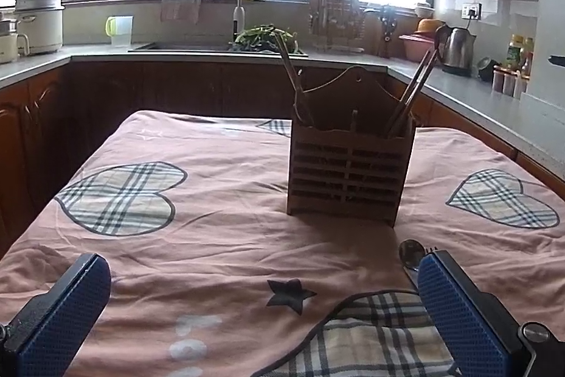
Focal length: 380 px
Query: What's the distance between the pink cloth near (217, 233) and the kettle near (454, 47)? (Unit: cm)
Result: It comes to 158.8 centimetres.
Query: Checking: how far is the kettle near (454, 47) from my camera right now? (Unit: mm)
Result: That's 1551 millimetres.
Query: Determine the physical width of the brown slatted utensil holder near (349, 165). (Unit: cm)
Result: My estimate is 14.4 centimetres.
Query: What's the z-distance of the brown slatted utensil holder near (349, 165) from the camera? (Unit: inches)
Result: 17.2 inches, roughly.
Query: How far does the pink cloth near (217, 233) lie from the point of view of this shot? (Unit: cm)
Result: 41.4 centimetres, roughly.
